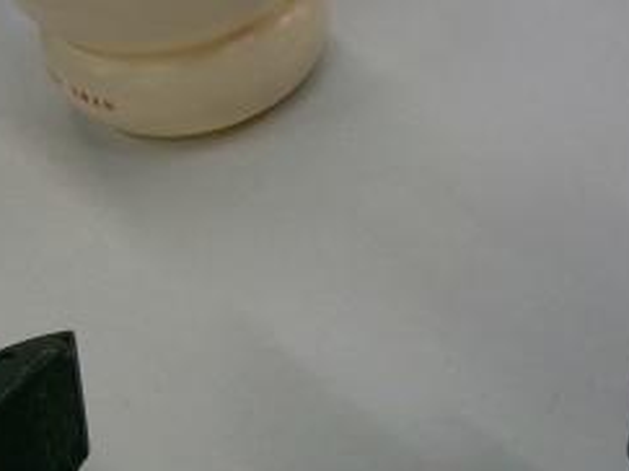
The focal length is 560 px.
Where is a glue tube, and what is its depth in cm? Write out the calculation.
Position in the image: (169, 68)
Edge pixels: (47, 68), (309, 68)
Size in pixels = 309 − 47 = 262 px
True size ≈ 8.6 cm
Depth = focal length × true size / size in pixels = 560 × 8.6 / 262 = 18.4 cm
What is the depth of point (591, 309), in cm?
14.8
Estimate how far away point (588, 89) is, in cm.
19.2
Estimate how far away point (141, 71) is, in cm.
16.9
